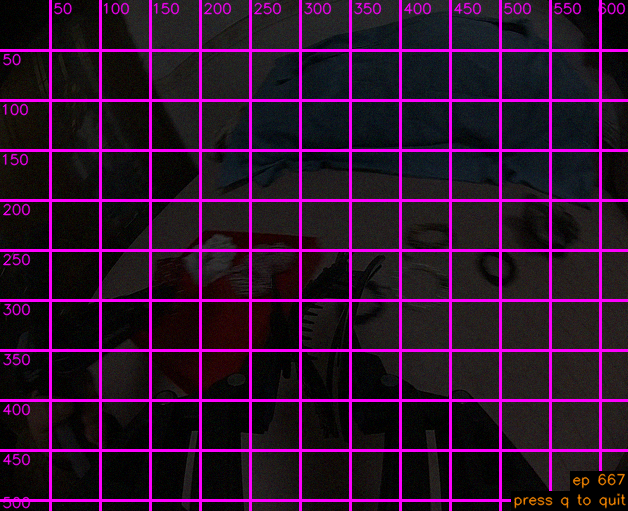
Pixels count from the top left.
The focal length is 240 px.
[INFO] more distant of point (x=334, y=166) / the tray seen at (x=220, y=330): point (x=334, y=166)
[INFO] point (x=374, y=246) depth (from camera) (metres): 0.31
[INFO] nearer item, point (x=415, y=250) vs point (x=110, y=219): point (x=415, y=250)
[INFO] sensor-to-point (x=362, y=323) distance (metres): 0.24
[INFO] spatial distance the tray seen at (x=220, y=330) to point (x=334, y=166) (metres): 0.41
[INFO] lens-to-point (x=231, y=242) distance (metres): 0.38
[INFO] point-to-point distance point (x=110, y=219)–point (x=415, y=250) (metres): 1.17
